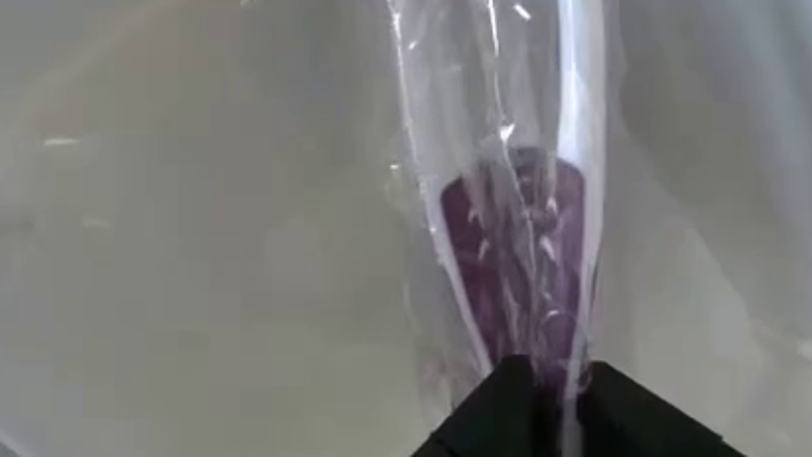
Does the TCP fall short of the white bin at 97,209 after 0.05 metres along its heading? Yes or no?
No.
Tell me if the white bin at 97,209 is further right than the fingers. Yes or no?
No.
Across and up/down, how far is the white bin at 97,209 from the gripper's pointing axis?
Left by 0.097 metres, then up by 0.022 metres.
